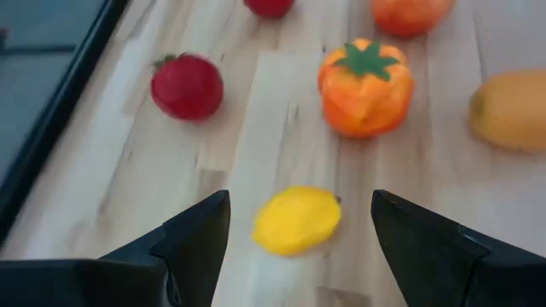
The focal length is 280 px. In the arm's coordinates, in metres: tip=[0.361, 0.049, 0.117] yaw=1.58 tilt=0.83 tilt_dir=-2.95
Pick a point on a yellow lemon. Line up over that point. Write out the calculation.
Yellow lemon: at (296, 222)
Spot straight below the gripper: (317, 243)
Offset right in the image ≈ -0.012 m
Offset up in the image ≈ 0.012 m
Image right, in the arm's axes = (cos(yaw), sin(yaw)) = (cos(1.58), sin(1.58)) = (-0.009, 1.000)
Image up, in the arm's axes = (-sin(yaw), cos(yaw)) = (-1.000, -0.009)
Move = offset right × image right + offset up × image up = -0.012 × (-0.009, 1.000) + 0.012 × (-1.000, -0.009) = (-0.012, -0.012) m
New position = tip + move = (0.361, 0.049) + (-0.012, -0.012) = (0.349, 0.037) m
Length of the move = √((-0.012)² + (-0.012)²) = 0.017 m
Lined up before the move (within 0.02 m)? 0.017 < 0.02, so yes
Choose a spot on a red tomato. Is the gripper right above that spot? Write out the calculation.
Red tomato: at (186, 80)
Spot straight below the gripper: (317, 243)
Offset right in the image ≈ -0.102 m
Offset up in the image ≈ 0.136 m
Image right, in the arm's axes = (cos(yaw), sin(yaw)) = (cos(1.58), sin(1.58)) = (-0.009, 1.000)
Image up, in the arm's axes = (-sin(yaw), cos(yaw)) = (-1.000, -0.009)
Move = offset right × image right + offset up × image up = -0.102 × (-0.009, 1.000) + 0.136 × (-1.000, -0.009) = (-0.135, -0.103) m
New position = tip + move = (0.361, 0.049) + (-0.135, -0.103) = (0.226, -0.054) m
Length of the move = √((-0.135)² + (-0.103)²) = 0.170 m
Lined up (within 0.02 m)? 0.170 ≥ 0.02, so no
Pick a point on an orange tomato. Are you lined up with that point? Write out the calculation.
Orange tomato: at (367, 82)
Spot straight below the gripper: (317, 243)
Offset right in the image ≈ 0.047 m
Offset up in the image ≈ 0.106 m
Image right, in the arm's axes = (cos(yaw), sin(yaw)) = (cos(1.58), sin(1.58)) = (-0.009, 1.000)
Image up, in the arm's axes = (-sin(yaw), cos(yaw)) = (-1.000, -0.009)
Move = offset right × image right + offset up × image up = 0.047 × (-0.009, 1.000) + 0.106 × (-1.000, -0.009) = (-0.106, 0.046) m
New position = tip + move = (0.361, 0.049) + (-0.106, 0.046) = (0.255, 0.095) m
Length of the move = √((-0.106)² + 0.046²) = 0.116 m
Lined up (within 0.02 m)? 0.116 ≥ 0.02, so no
